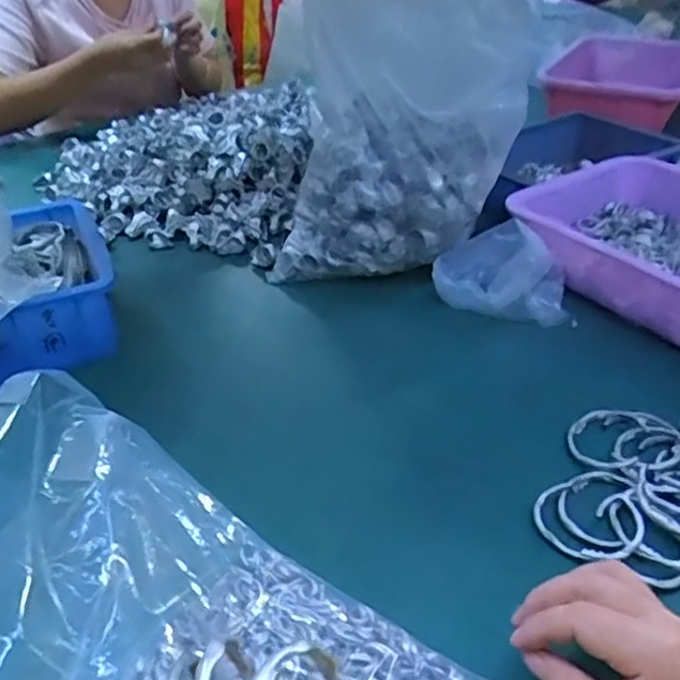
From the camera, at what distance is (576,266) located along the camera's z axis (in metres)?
0.65

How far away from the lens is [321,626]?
1.274 feet

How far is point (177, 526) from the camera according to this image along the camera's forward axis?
415 mm

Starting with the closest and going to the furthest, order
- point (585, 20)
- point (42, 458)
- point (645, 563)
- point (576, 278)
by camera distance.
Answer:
point (42, 458) < point (645, 563) < point (576, 278) < point (585, 20)

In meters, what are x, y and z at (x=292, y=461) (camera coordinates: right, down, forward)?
(-0.038, 0.096, 0.535)

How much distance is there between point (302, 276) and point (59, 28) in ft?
2.47

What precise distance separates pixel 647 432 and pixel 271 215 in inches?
20.03

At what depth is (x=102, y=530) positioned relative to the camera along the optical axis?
37.8cm

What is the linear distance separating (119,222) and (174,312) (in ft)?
0.73

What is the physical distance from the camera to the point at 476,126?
0.64 metres

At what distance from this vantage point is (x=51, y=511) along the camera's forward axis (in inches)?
14.51

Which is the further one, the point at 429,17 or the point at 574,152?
the point at 574,152

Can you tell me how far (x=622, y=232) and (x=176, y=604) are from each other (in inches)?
22.05

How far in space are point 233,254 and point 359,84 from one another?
0.26m

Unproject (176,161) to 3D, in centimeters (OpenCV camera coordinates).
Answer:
(-21.4, -23.3, 87.1)

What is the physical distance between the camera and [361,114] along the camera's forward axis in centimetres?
66.3

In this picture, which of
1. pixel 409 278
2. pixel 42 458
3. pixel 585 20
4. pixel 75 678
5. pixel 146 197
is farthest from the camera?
pixel 585 20

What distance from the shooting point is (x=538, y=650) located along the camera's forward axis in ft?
1.16

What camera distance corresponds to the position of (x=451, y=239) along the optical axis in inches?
26.88

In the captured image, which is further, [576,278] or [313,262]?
[313,262]

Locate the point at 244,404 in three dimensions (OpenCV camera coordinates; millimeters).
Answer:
(-87, 59, 613)

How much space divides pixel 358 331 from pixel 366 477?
20.2cm

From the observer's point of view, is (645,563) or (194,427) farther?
(194,427)
